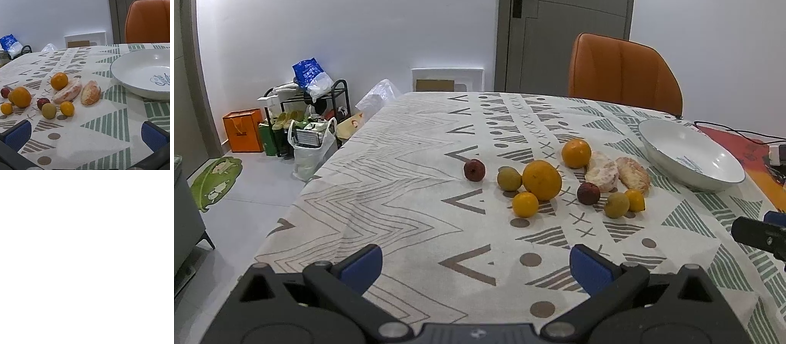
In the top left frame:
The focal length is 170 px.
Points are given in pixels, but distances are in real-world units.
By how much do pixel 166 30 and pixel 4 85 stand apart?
2.516 feet

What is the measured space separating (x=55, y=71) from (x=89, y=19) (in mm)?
1435

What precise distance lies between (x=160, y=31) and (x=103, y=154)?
29.70 inches

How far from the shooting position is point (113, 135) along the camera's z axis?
0.231 m

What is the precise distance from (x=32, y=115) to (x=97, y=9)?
63.40 inches

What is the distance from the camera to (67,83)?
0.371 metres

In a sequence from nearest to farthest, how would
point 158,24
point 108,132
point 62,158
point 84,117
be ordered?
point 62,158, point 108,132, point 84,117, point 158,24

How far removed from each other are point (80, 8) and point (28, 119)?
1643mm

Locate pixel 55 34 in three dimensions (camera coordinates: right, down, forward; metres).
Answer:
(-0.334, -0.568, 1.888)

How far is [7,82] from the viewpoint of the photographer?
1.469 ft

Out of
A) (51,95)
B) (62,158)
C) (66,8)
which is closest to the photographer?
(62,158)

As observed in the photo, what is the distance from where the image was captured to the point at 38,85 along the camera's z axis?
401mm

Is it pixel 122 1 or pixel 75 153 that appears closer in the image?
pixel 75 153

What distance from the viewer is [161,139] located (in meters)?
0.098

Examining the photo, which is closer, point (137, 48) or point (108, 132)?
point (108, 132)

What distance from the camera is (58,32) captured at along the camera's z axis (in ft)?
6.139

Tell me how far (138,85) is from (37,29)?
182.4 cm

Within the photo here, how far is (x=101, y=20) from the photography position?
1704mm

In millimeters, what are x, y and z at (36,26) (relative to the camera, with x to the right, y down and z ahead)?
(-571, -689, 1883)

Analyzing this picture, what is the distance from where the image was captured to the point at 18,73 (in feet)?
1.671

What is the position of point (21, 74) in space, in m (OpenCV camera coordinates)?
(-0.189, -0.030, 0.489)

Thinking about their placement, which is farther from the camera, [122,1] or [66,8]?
[66,8]

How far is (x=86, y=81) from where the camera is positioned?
38.5 cm
